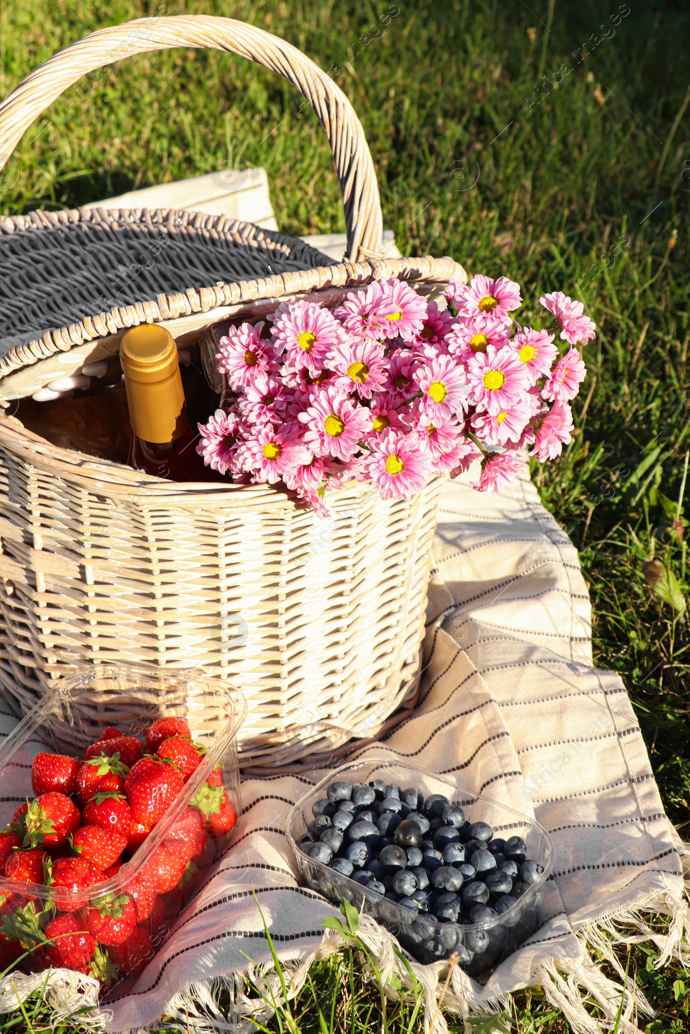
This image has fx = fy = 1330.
**Question:** Grasp planning: width of the container of blueberries at pixel 423,861 (meters)? No need to be exact.
**Answer:** 0.11

**Question:** please estimate depth for the wine bottle at pixel 157,406
Answer in meters. No need to be exact.
**Answer:** 0.82

**Question:** What's the actual width across the red strawberry at pixel 151,790 (meters)? No need to be exact.
**Answer:** 0.04

**Question:** would the clear plastic punnet at pixel 415,918 be more than 0.049 m across
**Answer:** Yes

